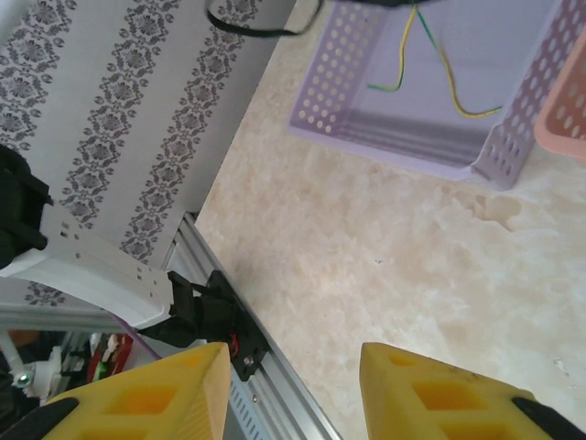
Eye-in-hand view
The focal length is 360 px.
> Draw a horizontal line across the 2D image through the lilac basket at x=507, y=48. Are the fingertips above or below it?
below
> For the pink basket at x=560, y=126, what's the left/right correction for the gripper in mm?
176 millimetres to the right
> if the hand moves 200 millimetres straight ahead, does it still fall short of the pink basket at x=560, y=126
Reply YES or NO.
NO
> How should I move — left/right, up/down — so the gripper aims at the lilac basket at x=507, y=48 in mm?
204 millimetres to the right; 75 millimetres up
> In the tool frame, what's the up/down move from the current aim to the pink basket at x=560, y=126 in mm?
28 millimetres up
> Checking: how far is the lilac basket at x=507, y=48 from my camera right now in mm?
337 millimetres
